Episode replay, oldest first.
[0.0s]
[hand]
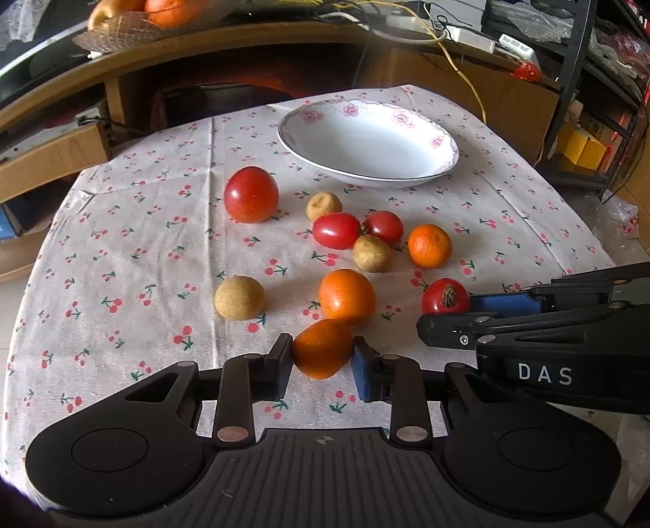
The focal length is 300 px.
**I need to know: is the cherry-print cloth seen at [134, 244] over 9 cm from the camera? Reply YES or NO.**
YES.

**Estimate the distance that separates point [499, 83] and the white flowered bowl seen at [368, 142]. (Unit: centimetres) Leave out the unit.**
36.1

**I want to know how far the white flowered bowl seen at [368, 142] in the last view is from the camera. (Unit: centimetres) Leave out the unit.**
31.6

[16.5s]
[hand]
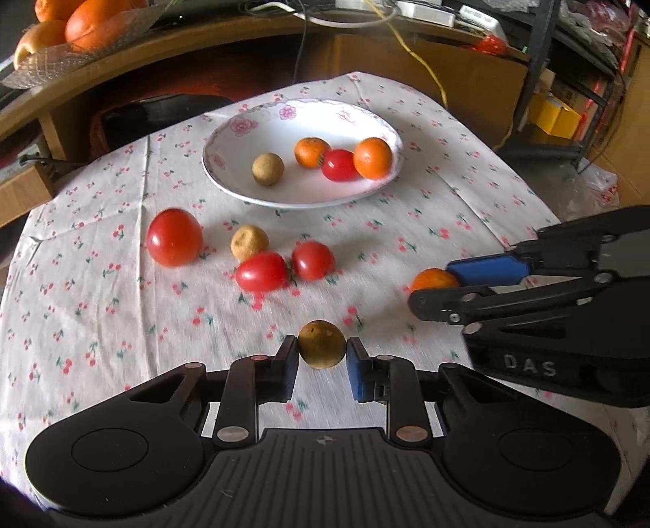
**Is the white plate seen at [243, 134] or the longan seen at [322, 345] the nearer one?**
longan

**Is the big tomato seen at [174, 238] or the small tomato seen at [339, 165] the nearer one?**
big tomato

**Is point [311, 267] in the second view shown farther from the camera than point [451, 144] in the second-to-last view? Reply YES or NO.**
NO.

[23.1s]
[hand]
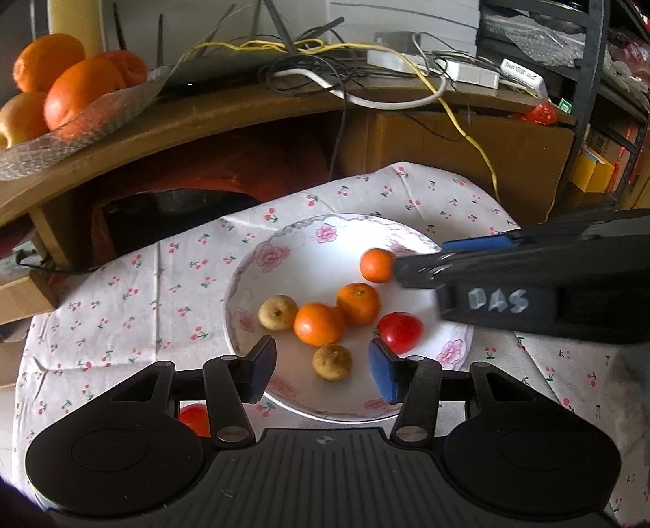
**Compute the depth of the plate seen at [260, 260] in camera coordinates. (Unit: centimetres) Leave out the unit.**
24.8

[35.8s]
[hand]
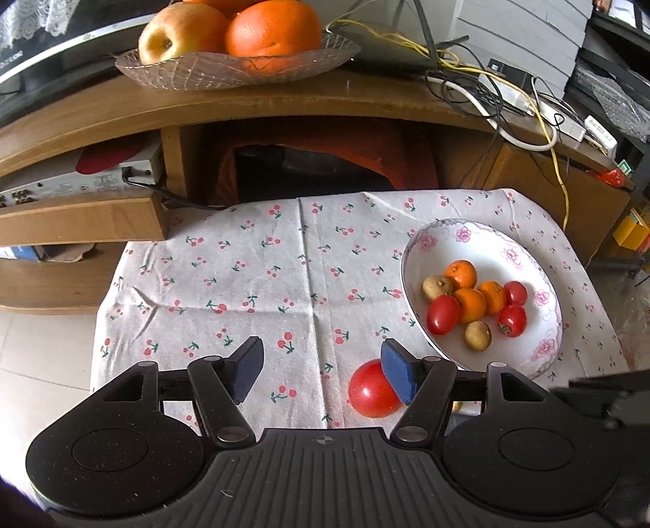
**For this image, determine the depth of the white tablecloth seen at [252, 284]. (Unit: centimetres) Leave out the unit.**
26.7

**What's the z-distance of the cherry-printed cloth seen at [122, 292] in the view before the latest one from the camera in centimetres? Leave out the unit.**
26.2

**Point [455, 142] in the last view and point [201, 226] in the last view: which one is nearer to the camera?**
point [201, 226] in the last view

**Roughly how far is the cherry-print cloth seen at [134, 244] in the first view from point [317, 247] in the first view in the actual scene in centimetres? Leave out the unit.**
15.0

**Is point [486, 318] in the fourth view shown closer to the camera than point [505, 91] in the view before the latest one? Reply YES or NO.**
YES.

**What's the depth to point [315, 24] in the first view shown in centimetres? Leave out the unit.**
29.8

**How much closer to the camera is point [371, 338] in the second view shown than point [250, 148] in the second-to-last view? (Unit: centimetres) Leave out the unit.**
17.6

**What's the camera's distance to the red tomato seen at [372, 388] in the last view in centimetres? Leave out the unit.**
18.6

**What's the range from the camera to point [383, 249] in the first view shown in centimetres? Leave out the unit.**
19.6

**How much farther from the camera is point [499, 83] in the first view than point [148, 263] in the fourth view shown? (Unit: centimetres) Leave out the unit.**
14.7

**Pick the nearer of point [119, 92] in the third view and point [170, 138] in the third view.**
point [119, 92] in the third view

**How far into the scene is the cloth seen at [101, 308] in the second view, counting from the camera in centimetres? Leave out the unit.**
18.7

